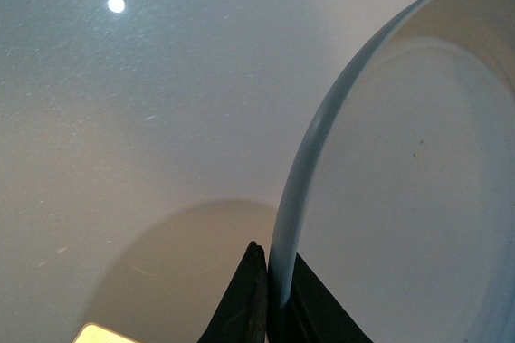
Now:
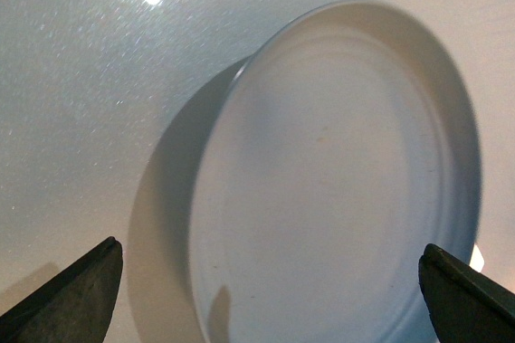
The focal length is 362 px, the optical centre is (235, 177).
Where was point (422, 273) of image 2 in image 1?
on the gripper
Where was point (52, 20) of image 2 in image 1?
out of view
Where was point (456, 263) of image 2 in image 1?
on the gripper
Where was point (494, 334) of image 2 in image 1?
on the gripper
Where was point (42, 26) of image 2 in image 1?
out of view
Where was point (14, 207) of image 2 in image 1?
out of view
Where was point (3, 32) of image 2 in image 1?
out of view
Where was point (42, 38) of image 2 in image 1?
out of view
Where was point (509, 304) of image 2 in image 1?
on the gripper
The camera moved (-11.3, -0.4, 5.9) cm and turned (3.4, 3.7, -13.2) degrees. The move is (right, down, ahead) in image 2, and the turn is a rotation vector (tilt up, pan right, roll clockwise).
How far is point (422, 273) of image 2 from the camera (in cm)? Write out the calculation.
Same point in image 1: it moves with the camera, so can't triangulate
Depth by eye: about 10.1 cm
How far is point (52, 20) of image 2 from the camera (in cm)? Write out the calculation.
Same point in image 1: out of view, so can't triangulate
Depth by eye: about 12.4 cm
